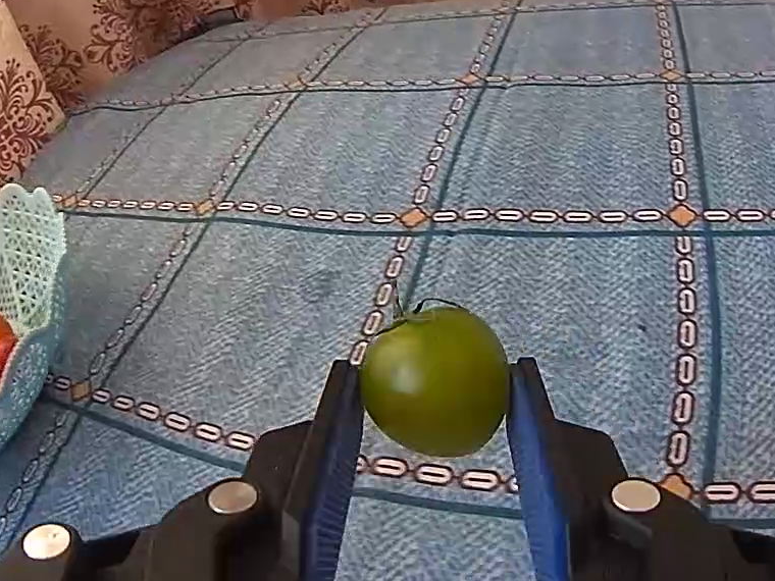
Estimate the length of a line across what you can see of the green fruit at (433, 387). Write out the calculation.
Actual size: about 2.8 cm
Endpoints: (400, 443), (476, 316)
Apparent size = sqrt((476 - 400)^2 + (443 - 316)^2) = 148 px
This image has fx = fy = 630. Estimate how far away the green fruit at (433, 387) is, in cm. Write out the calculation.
Distance = focal length * actual size / apparent size = 630 * 2.8 / 148 = 11.9 cm
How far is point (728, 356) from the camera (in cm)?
20.8
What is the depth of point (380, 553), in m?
0.182
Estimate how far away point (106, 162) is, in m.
0.420
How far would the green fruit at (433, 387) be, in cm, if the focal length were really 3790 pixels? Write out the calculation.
Distance = focal length * actual size / apparent size = 3790 * 2.8 / 148 = 71.7 cm
